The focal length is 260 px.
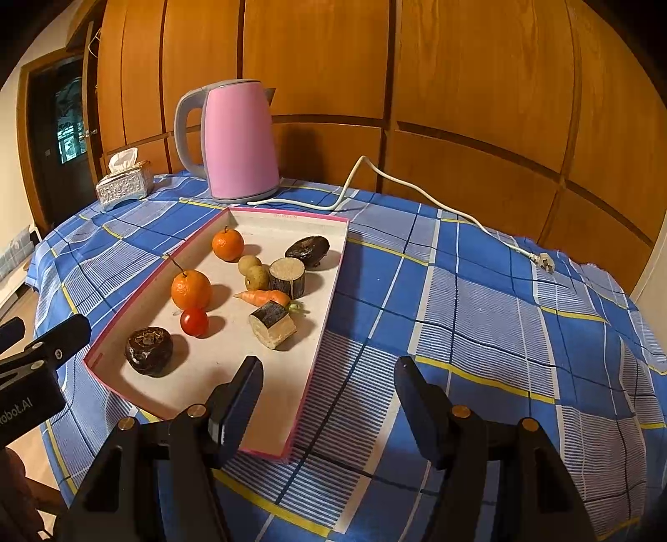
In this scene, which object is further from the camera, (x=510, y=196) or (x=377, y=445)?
(x=510, y=196)

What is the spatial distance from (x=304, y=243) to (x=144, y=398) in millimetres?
224

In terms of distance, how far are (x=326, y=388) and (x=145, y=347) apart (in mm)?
147

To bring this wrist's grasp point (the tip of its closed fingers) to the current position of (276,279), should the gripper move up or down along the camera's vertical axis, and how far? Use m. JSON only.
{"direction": "up", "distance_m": 0.048}

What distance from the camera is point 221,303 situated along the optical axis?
9.46 inches

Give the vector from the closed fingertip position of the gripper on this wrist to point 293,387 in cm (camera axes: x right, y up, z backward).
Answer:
(-2.6, -3.5, -4.9)

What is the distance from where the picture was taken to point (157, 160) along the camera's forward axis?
724 millimetres

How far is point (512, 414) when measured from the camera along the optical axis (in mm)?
159

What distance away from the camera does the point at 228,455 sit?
62 mm

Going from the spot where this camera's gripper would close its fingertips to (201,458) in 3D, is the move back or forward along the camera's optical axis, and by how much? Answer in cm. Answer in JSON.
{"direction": "back", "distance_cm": 7.8}

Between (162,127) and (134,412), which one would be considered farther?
(162,127)

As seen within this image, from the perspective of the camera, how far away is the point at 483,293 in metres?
0.28

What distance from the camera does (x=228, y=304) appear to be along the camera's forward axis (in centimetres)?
23.9

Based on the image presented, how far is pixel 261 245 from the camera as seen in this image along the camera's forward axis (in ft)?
1.07

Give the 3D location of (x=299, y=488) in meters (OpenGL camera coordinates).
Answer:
(-0.018, -0.121, -0.122)

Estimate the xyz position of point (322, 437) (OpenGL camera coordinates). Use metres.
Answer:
(-0.004, -0.098, -0.151)

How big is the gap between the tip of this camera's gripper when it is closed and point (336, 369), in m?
0.07

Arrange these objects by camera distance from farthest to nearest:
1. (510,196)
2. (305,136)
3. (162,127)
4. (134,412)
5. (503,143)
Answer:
(162,127) > (305,136) > (510,196) > (503,143) > (134,412)

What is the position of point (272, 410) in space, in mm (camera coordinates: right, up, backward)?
(-39, -84, -163)

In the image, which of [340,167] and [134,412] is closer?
[134,412]

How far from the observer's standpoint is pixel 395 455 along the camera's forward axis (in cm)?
14.1

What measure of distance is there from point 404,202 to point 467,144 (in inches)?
7.22

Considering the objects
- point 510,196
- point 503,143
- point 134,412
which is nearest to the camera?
point 134,412

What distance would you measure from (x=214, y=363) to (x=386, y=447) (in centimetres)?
14.5

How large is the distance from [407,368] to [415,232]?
336mm

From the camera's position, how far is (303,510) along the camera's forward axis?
111mm

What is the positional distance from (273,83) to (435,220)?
0.48 meters
